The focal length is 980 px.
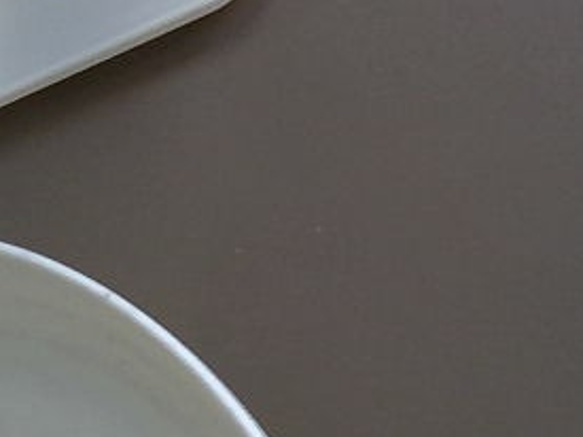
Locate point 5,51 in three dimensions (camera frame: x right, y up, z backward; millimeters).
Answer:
(-110, 64, -384)

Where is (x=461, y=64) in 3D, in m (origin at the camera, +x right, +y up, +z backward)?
(0.057, 0.051, -0.331)

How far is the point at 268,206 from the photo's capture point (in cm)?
33.7

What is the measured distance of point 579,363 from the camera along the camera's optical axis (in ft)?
0.977

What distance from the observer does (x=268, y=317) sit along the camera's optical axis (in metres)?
0.320

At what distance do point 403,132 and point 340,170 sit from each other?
0.025m

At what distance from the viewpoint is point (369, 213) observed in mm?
327

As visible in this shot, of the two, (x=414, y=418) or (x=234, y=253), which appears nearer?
(x=414, y=418)

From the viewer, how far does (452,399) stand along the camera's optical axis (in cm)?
30.3

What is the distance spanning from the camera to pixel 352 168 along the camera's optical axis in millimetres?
333

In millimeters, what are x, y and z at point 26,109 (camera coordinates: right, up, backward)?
(-101, 42, -380)

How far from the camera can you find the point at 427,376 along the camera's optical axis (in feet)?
1.005

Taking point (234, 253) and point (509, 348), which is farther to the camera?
point (234, 253)

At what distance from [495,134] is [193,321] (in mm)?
116

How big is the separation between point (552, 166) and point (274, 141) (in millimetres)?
95

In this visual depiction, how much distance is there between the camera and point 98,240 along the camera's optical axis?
0.343 m

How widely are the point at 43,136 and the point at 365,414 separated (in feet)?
0.536

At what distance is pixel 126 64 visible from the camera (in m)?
0.372

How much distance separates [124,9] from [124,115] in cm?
4.0
